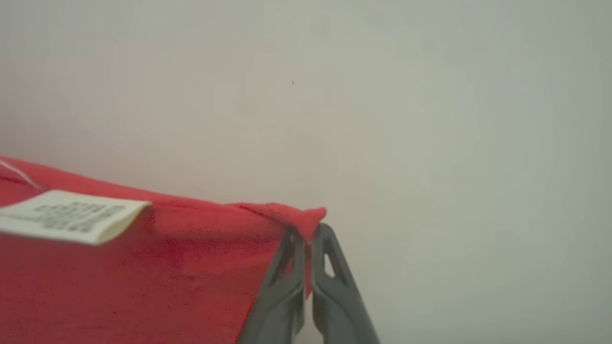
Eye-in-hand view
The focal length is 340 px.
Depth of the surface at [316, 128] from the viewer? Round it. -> It's roughly 24 centimeters from the lens.
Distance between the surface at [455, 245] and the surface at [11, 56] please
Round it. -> approx 35 centimeters
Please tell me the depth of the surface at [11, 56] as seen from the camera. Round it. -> Depth: 23 centimeters.
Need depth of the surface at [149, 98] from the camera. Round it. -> I'd say 24 centimeters.
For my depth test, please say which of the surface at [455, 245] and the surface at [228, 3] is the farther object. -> That would be the surface at [455, 245].
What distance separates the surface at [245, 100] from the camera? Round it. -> About 23 centimeters.
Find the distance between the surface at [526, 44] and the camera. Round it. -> About 22 centimeters.
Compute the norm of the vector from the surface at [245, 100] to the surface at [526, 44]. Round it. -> That's roughly 18 centimeters.
